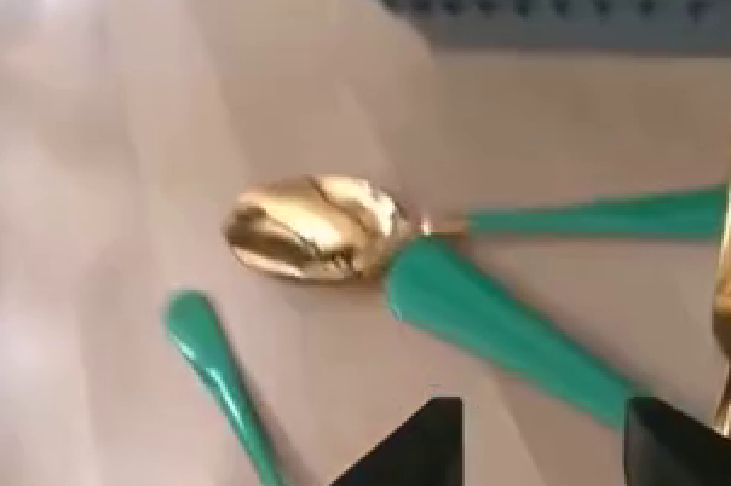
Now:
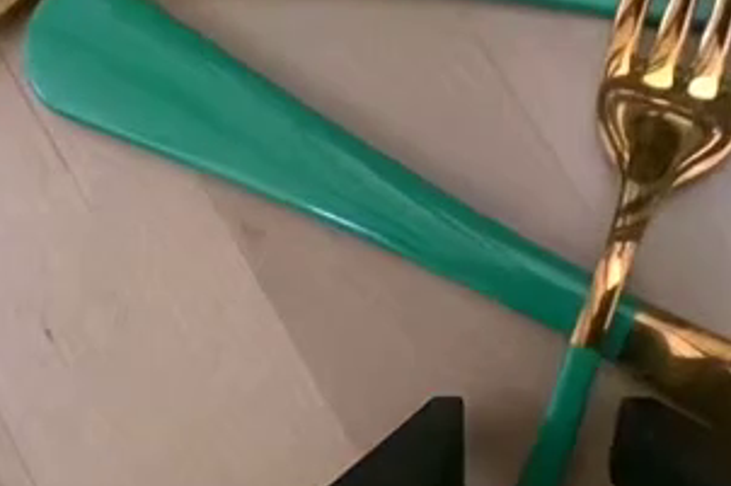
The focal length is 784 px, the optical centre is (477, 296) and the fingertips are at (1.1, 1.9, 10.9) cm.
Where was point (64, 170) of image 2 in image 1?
[412, 348]
